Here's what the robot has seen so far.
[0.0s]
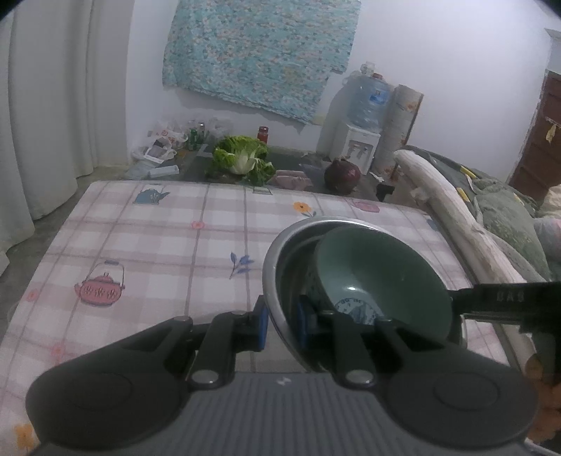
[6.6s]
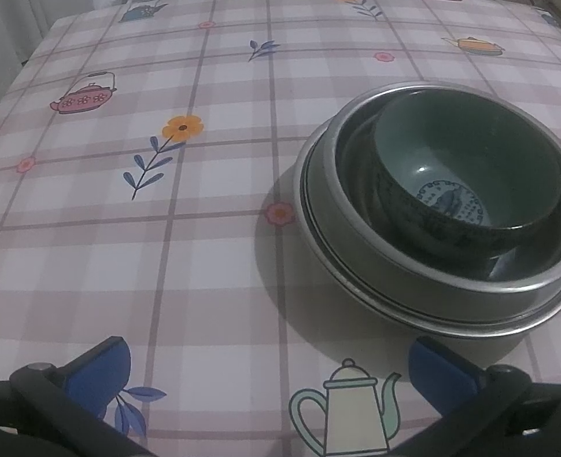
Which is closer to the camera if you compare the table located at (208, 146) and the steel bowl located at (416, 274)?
the steel bowl
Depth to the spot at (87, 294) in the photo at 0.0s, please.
10.0 inches
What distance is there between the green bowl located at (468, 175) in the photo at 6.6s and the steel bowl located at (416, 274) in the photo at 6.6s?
4.6 inches
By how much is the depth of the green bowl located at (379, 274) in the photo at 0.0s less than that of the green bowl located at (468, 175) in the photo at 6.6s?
2.7 inches
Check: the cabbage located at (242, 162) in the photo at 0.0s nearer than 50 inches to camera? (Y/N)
Y
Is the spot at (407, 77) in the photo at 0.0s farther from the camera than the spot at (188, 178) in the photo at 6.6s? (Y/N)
Y
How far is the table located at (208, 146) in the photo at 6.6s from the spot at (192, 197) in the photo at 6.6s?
2.2 inches
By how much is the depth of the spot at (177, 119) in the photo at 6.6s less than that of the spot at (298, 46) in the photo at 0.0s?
46.1 inches
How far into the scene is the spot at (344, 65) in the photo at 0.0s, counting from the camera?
64.2 inches
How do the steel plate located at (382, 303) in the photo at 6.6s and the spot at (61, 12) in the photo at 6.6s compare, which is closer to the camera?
the steel plate located at (382, 303) in the photo at 6.6s
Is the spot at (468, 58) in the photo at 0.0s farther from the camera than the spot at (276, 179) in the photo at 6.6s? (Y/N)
Y
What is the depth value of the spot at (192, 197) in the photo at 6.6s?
11.9 inches
